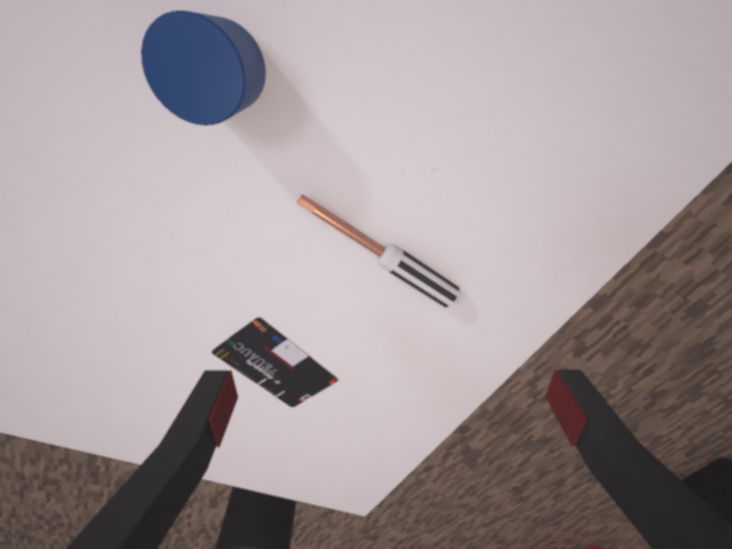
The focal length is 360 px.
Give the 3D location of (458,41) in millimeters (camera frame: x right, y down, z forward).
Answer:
(43, -109, 170)

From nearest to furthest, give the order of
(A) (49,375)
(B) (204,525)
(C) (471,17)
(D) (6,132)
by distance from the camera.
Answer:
(C) (471,17), (D) (6,132), (A) (49,375), (B) (204,525)

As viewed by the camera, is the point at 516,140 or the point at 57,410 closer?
the point at 516,140

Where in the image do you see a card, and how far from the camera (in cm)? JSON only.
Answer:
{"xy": [275, 363], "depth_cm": 28.0}

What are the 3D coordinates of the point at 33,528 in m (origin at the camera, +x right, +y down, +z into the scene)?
(-1.698, 1.301, 1.859)

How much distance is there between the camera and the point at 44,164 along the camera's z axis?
197 millimetres

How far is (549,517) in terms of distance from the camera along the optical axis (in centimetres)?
188.3

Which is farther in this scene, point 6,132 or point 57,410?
point 57,410

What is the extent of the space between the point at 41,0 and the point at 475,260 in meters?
0.251

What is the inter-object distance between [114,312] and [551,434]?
5.507 feet

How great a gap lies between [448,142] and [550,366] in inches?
51.38

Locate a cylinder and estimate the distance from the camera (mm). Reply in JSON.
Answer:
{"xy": [201, 66], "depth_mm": 140}

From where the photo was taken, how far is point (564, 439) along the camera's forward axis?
1.517 meters

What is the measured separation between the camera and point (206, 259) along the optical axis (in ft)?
0.755

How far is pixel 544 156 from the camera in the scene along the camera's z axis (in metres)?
0.199

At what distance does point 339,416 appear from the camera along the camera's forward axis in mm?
317

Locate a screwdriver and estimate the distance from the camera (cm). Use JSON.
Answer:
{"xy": [392, 259], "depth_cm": 21.4}

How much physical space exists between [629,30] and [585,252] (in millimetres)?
119

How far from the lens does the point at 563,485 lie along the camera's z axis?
67.47 inches

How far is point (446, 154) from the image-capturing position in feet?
0.649
